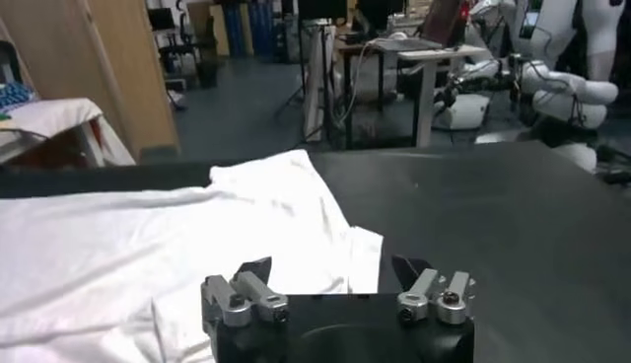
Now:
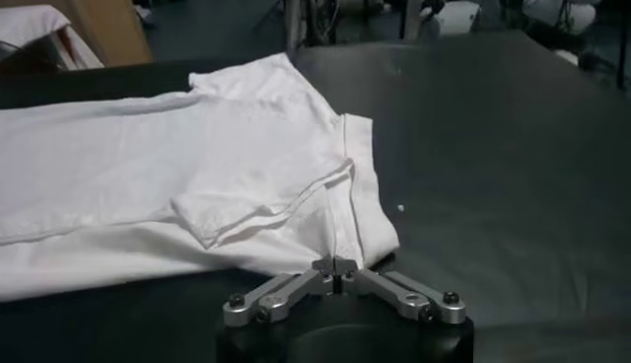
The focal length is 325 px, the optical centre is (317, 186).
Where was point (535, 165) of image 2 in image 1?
[591, 325]
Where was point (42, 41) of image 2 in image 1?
[73, 130]
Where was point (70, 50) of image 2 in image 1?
[98, 137]
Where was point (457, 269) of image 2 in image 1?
out of view
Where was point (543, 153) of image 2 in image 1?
[597, 306]
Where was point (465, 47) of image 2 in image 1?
[484, 158]
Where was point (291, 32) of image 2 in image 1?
[308, 119]
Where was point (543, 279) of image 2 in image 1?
out of view
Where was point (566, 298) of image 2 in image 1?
out of view
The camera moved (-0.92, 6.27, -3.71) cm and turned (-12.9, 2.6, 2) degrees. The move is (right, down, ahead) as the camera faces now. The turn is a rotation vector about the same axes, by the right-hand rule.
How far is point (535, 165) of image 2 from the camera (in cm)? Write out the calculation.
Match in image 1: (591, 325)
Lens distortion: small
With the camera's turn undone = (591, 325) rotated by (12.9, -2.6, -2) degrees = (554, 233)
Shift in y = 233 - 165 = 68 px
Pixels from centre = 233 - 186 = 47 px
Depth = (focal length × move down - pixels from centre × move ahead) / shift = (325 × 6.27 - 47 × (-3.71)) / 68 = (2037.75 - (-174.37)) / 68 = 2212.12 / 68 = 32.5 cm
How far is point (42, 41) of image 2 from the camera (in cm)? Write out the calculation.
Match in image 1: (73, 130)
Lens distortion: small
With the camera's turn undone = (73, 130) rotated by (12.9, -2.6, -2) degrees = (28, 56)
Shift in y = 56 - 41 = 15 px
Pixels from centre = 56 - 186 = -130 px
Depth = (focal length × move down - pixels from centre × move ahead) / shift = (325 × 6.27 - (-130) × (-3.71)) / 15 = (2037.75 - 482.3) / 15 = 1555.45 / 15 = 103.7 cm
